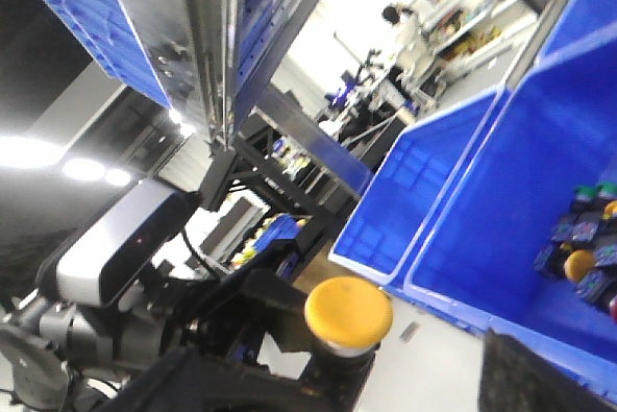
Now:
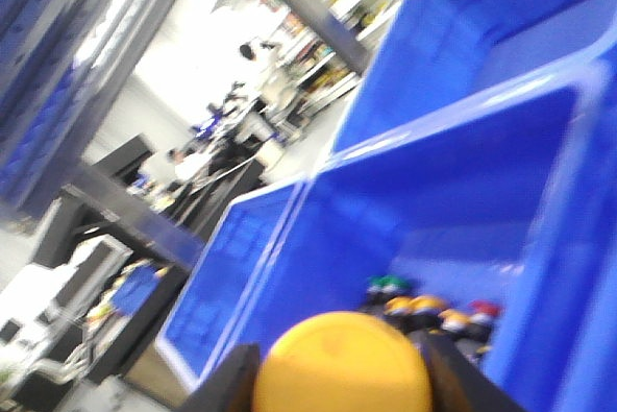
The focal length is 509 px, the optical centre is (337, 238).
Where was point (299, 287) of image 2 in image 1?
[499, 190]
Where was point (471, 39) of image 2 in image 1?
out of view
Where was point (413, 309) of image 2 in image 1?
out of view
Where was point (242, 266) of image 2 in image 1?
[407, 196]
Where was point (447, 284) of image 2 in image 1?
out of view
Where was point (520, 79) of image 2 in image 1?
out of view
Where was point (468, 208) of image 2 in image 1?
out of view
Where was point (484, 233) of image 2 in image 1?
out of view
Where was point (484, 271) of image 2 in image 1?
out of view
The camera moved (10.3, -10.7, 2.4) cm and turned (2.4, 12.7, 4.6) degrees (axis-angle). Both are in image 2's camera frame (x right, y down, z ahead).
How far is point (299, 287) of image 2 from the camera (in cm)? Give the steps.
Match in image 1: (499, 190)
Lens distortion: small
Without the rotation = (499, 190) rotated by (-2.4, -12.7, -4.6) degrees = (378, 205)
Parallax in y = 205 - 287 = -82 px
Pixels from centre = 205 - 238 = -33 px
Depth = (focal length * move down - pixels from centre * move ahead) / parallax = (509 * (-10.7) - (-33) * 2.4) / (-82) = (-5446.3 - (-79.2)) / (-82) = -5367.1 / (-82) = 65.5 cm
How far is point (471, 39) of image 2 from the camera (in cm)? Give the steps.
Match in image 1: out of view, so can't triangulate
Estimated depth: about 77.9 cm
